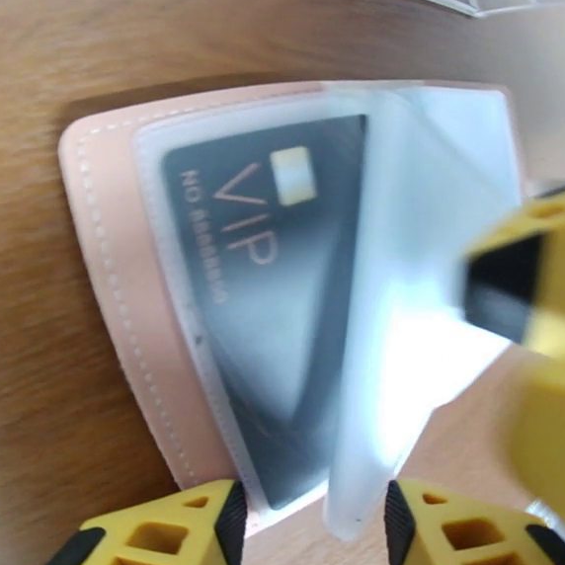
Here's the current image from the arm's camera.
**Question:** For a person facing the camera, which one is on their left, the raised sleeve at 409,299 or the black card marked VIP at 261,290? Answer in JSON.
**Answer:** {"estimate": "the raised sleeve"}

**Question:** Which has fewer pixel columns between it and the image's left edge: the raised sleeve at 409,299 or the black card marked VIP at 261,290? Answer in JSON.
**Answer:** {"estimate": "the black card marked VIP"}

